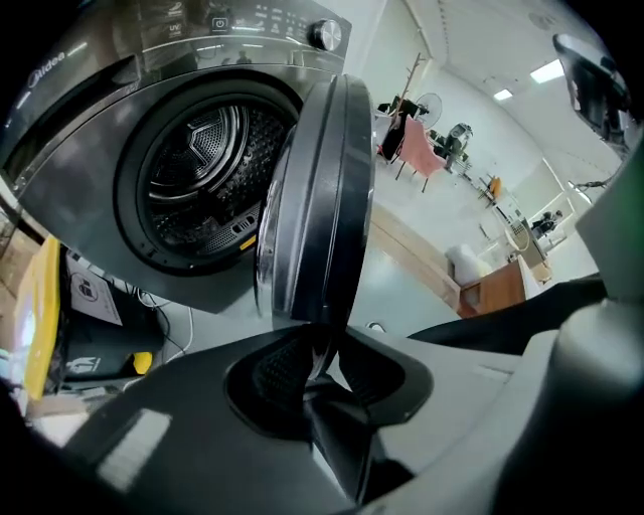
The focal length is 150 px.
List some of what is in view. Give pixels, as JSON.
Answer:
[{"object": "drum", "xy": [202, 167]}]

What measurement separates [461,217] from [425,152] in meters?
1.185

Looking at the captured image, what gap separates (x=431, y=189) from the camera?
1935 mm

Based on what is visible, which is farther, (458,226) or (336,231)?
(458,226)

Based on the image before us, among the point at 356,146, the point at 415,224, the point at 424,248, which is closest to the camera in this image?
the point at 356,146

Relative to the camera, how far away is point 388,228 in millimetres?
1107

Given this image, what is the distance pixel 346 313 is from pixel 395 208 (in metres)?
1.729

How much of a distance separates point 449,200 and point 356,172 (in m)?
2.871

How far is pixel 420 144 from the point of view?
1.511 metres

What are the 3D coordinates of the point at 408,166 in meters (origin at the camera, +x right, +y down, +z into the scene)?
(1.307, -1.378, 2.017)

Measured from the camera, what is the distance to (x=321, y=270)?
8.6cm

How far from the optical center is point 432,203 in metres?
1.792

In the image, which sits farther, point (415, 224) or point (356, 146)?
point (415, 224)

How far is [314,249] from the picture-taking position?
0.277 feet

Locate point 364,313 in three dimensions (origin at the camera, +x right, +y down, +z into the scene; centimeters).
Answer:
(16.3, 24.2, 58.4)

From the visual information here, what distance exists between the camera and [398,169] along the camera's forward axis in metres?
1.904

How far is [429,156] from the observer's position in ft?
5.176

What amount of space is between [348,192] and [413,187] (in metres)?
2.281
